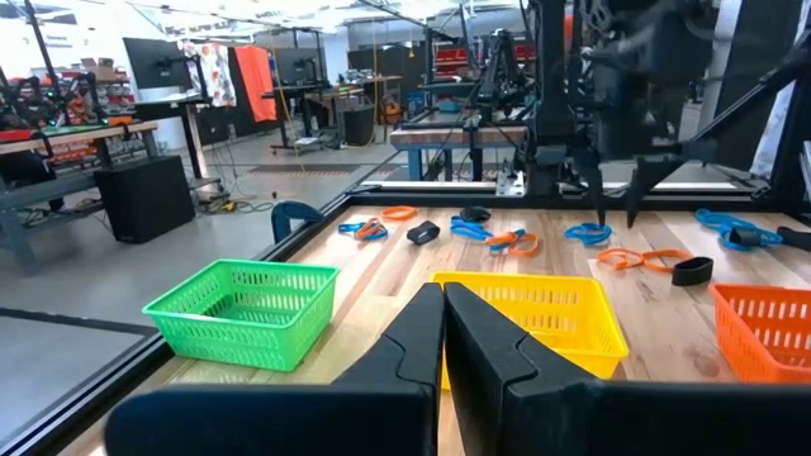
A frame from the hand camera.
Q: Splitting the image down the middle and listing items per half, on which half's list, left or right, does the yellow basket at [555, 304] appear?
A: right
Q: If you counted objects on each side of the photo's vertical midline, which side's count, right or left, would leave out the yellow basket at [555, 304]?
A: left
